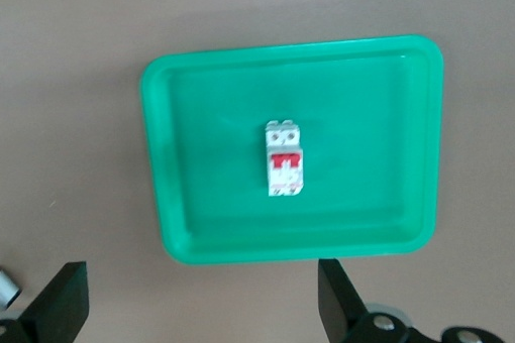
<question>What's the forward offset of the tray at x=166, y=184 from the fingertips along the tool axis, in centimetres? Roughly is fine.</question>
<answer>31 cm</answer>
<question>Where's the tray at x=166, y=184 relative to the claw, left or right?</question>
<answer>left</answer>
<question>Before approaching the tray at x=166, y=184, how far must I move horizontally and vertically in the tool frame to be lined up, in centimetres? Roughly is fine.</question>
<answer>6 cm left, then 5 cm down</answer>
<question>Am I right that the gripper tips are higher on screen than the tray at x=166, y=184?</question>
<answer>no</answer>
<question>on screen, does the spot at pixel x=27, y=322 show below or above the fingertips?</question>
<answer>below</answer>
